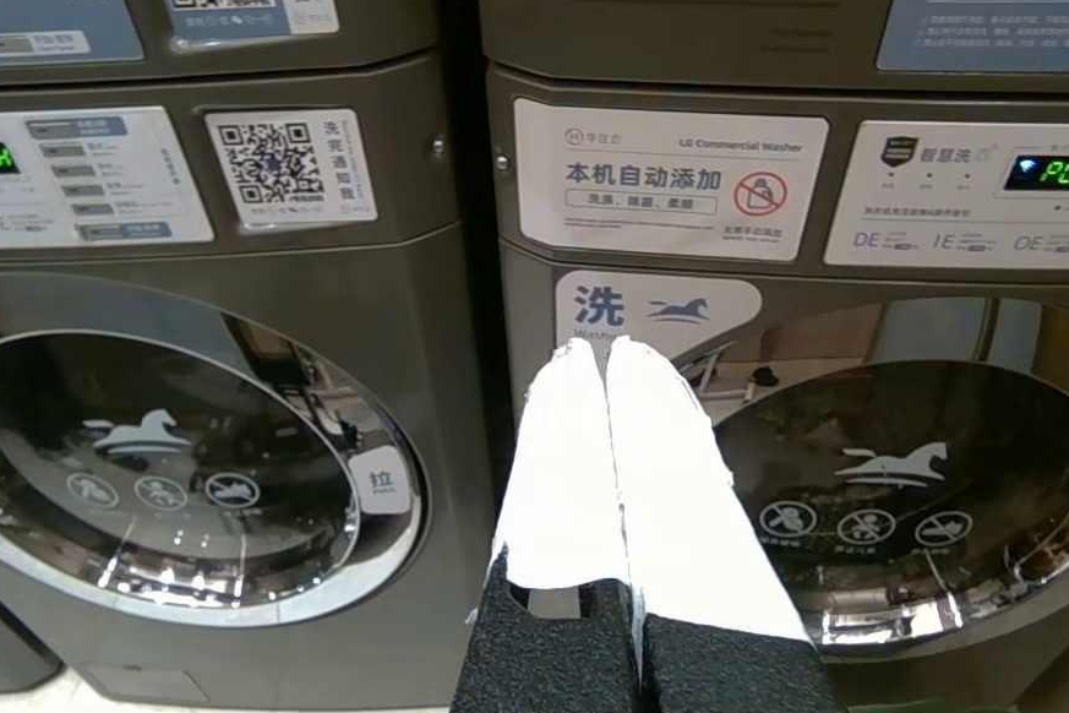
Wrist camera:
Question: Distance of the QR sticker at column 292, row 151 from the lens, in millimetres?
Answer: Somewhere near 549mm.

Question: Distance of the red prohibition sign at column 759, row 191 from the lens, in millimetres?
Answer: Somewhere near 526mm.

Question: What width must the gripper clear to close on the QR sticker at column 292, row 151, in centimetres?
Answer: Close to 10.0cm.

